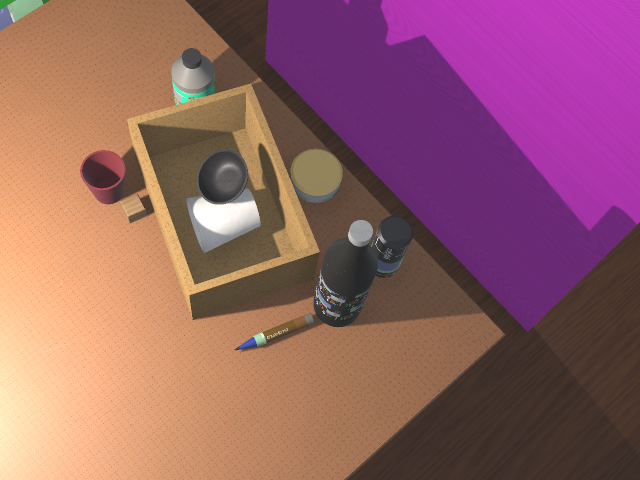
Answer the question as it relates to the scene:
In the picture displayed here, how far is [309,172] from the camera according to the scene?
1.51 m

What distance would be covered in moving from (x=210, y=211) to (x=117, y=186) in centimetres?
15.3

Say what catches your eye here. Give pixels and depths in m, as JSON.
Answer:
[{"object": "bottle", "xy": [192, 76], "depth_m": 1.474}]

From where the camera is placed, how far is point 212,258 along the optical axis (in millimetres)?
1480

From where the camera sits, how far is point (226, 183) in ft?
4.72

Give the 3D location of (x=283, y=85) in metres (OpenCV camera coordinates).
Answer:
(-0.096, -0.405, 2.459)

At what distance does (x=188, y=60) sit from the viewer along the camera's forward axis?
1.46m

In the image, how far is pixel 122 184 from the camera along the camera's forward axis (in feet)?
4.79

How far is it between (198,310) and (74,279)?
20.6cm

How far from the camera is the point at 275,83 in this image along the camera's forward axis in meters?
2.46

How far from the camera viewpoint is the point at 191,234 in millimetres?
1492

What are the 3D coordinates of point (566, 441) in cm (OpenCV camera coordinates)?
(57.0, 46.6, 216.8)

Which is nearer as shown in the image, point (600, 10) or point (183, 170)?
point (600, 10)

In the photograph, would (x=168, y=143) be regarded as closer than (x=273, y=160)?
No

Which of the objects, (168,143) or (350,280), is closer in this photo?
(350,280)

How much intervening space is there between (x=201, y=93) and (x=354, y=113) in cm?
80.8

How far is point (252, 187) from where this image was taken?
153.2 cm

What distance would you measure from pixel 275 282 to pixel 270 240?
0.10 m
